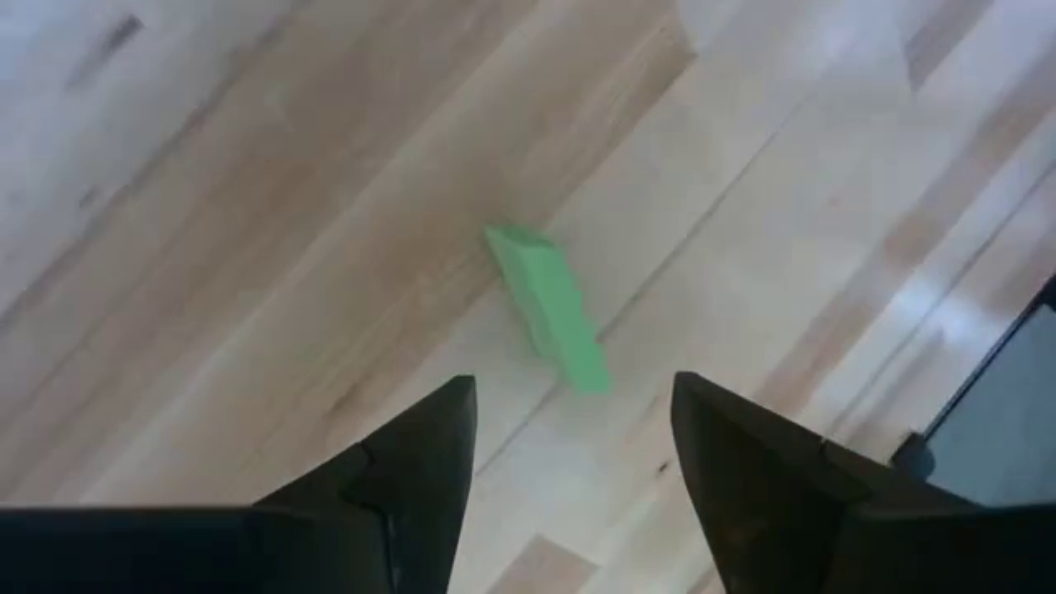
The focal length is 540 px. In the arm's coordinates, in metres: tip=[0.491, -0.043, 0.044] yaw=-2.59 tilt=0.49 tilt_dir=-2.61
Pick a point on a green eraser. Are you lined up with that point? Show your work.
Green eraser: pixel (537, 273)
Spot straight below the gripper: (479, 311)
Offset right in the picture: about 0.011 m
Offset up in the picture: about 0.013 m
Picture right, in the arm's axes = (cos(yaw), sin(yaw)) = (cos(-2.59), sin(-2.59)) = (-0.852, -0.524)
Picture up, in the arm's axes = (-sin(yaw), cos(yaw)) = (0.524, -0.852)
Move = offset right * picture right + offset up * picture up = 0.011 * (-0.852, -0.524) + 0.013 * (0.524, -0.852) = (-0.003, -0.017) m
Target = tip + move = (0.491, -0.043) + (-0.003, -0.017) = (0.488, -0.060) m
Length of the move = sqrt((-0.003)^2 + (-0.017)^2) = 0.017 m
Lined up (within 0.02 m)? 0.017 < 0.02, so yes
